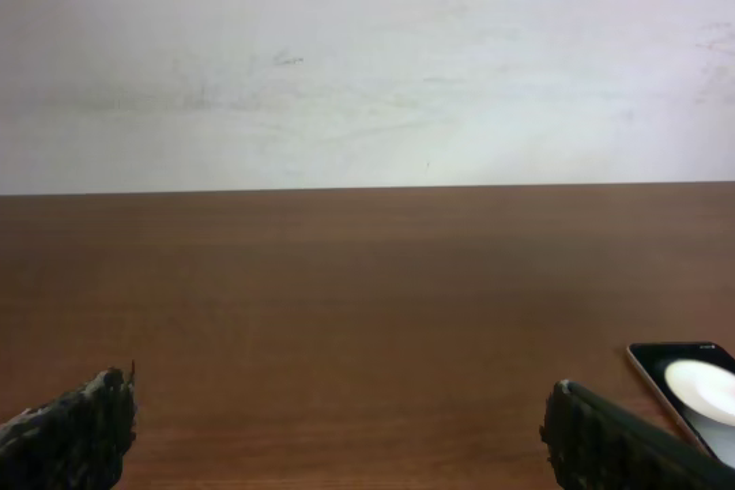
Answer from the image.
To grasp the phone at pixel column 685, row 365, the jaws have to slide right.
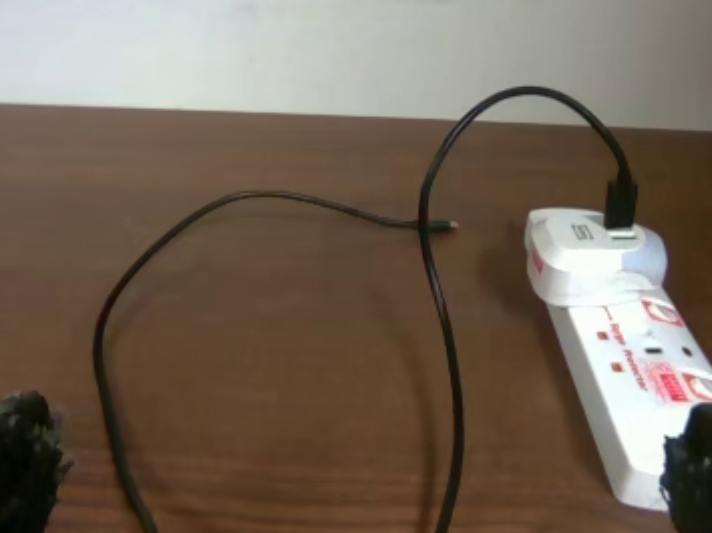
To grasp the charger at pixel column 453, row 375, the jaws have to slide right.
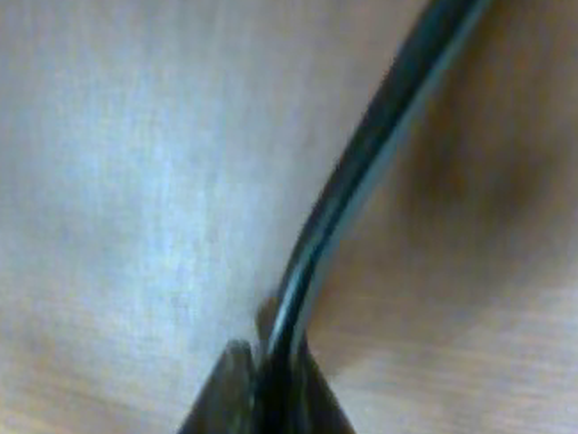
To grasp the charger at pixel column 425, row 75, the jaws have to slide right.
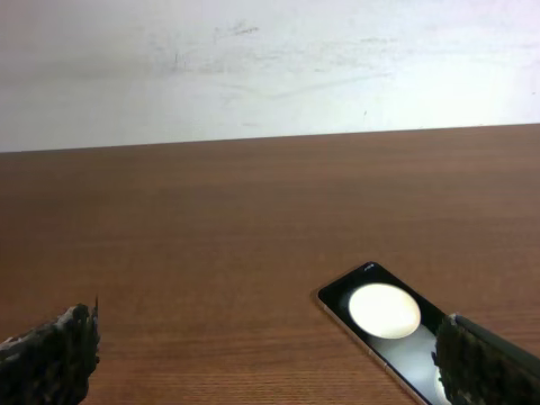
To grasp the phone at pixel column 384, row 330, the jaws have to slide right.
